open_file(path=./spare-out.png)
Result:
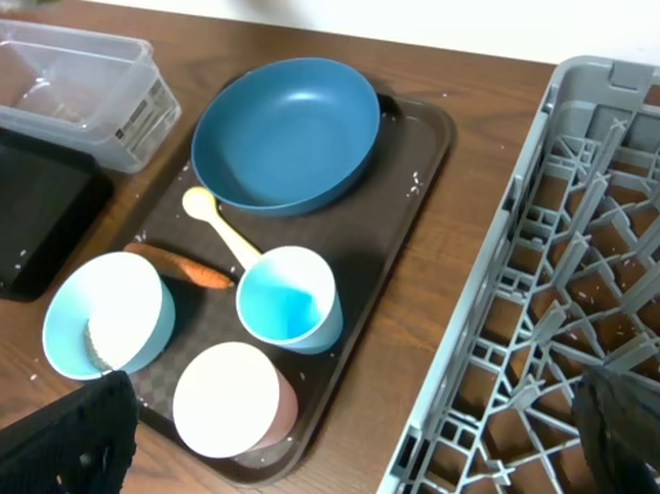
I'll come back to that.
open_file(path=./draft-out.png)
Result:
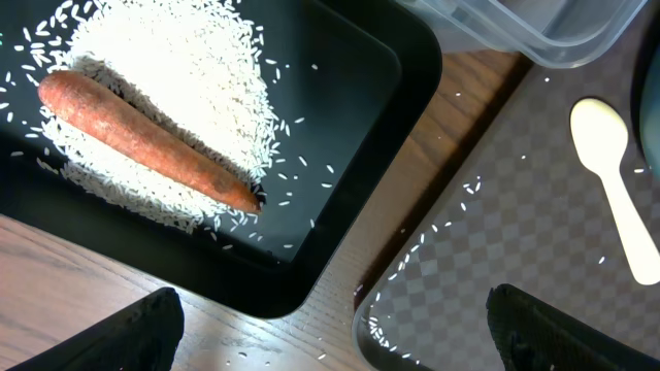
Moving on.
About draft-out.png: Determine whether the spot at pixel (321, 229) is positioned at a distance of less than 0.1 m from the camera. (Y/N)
N.

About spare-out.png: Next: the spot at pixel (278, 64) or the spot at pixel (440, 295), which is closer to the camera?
The spot at pixel (440, 295).

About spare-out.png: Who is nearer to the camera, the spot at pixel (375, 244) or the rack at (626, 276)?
The rack at (626, 276).

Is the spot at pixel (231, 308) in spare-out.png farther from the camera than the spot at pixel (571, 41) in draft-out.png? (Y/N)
Y.

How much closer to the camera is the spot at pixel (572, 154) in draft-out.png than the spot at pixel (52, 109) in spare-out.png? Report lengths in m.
0.422 m.

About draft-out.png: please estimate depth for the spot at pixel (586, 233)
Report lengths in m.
About 0.245 m.

